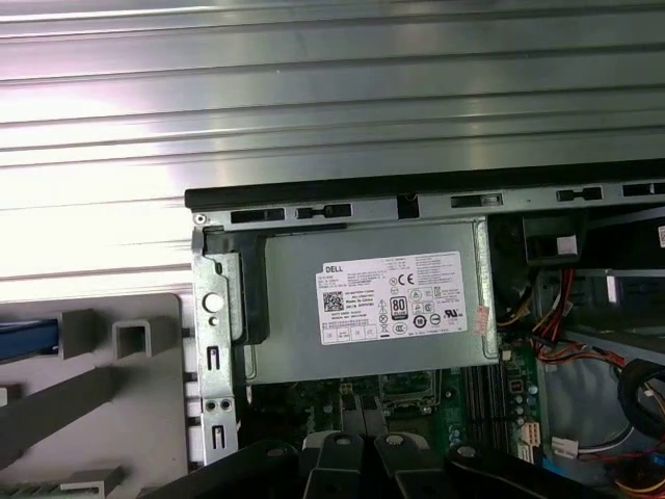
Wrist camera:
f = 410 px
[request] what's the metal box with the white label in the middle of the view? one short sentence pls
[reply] It's a Dell computer power supply.
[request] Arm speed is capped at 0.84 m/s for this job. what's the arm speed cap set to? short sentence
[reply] The arm speed cap is 0.84 m/s.
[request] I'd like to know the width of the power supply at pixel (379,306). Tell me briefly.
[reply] Around 78mm across.
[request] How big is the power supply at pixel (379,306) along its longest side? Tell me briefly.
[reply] I'd guess 118mm.
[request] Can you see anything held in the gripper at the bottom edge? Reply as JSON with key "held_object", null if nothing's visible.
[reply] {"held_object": null}
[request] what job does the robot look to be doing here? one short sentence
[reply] It looks to be working on the inside of an opened desktop computer, either assembling it or taking it apart.
